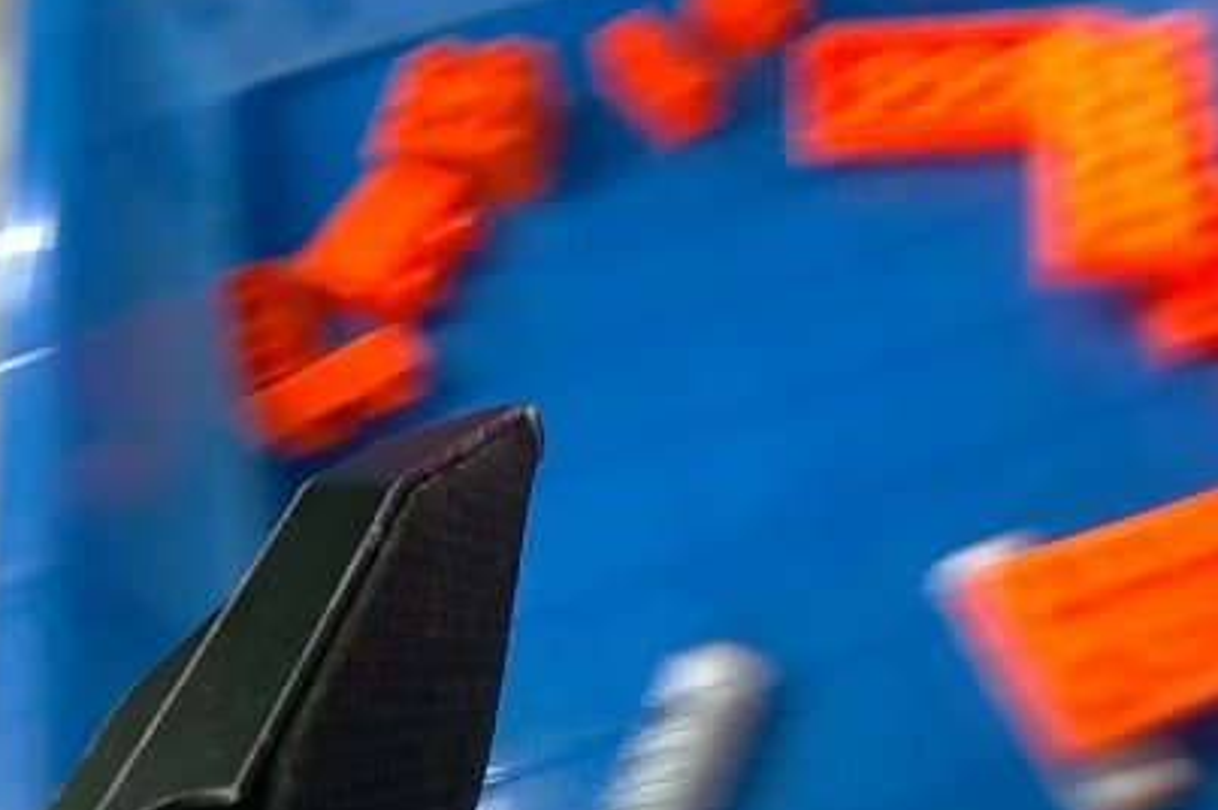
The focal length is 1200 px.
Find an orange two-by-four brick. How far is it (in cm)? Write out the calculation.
Pixel: (1125, 627)
Endpoints: (1151, 515), (1214, 701)
Size in the image = sqrt((1214 - 1151)^2 + (701 - 515)^2) = 196 px
Real size ≈ 2.9 cm
Depth = focal length * real size / size in the image = 1200 * 2.9 / 196 = 17.8 cm
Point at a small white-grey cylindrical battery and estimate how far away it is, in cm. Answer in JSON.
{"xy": [687, 748], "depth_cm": 18.2}
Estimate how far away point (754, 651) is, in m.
0.201
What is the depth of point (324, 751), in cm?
6.3
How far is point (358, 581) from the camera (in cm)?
6.8
